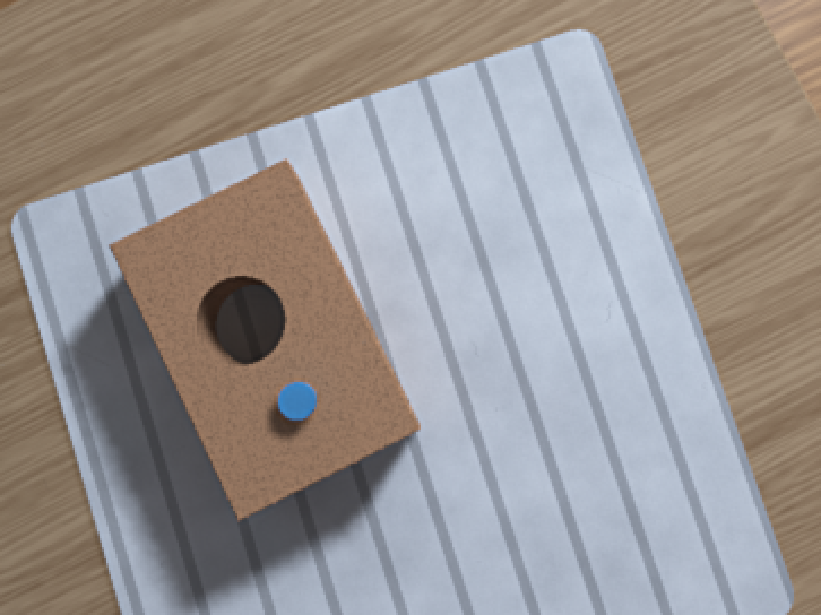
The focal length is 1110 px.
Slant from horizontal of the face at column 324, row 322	0°
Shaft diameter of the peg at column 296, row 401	0.6 in
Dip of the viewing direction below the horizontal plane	87°
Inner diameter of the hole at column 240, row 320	1.5 in
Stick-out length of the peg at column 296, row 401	0.3 in
